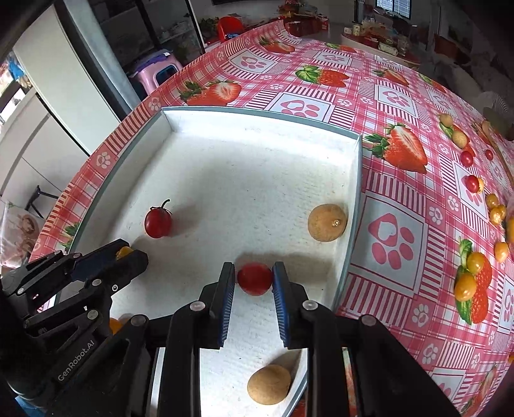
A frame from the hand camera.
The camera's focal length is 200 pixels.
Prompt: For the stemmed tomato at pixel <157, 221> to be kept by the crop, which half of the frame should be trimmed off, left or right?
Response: Right

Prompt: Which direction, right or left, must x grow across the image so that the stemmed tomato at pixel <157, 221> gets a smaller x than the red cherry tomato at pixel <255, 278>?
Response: Right

